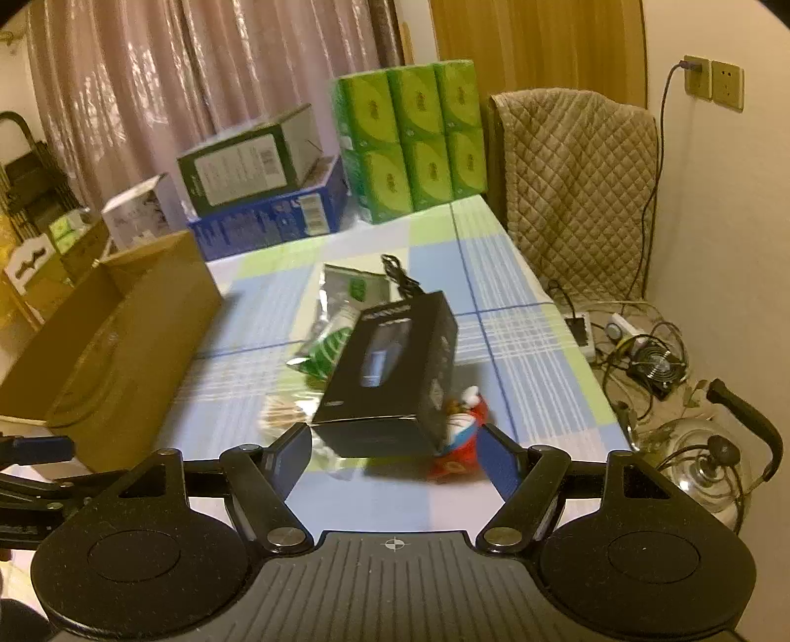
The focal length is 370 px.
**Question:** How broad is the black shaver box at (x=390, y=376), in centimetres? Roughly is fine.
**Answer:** 9 centimetres

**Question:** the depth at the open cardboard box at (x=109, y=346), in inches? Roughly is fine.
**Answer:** 11 inches

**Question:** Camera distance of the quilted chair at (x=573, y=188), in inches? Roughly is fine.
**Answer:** 27 inches

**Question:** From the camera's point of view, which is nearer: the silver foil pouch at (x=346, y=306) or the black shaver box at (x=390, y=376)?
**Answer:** the black shaver box

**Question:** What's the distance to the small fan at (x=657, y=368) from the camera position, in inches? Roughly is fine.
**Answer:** 25 inches

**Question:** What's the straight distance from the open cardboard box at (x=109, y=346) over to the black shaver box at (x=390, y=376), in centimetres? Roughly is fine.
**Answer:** 28 centimetres

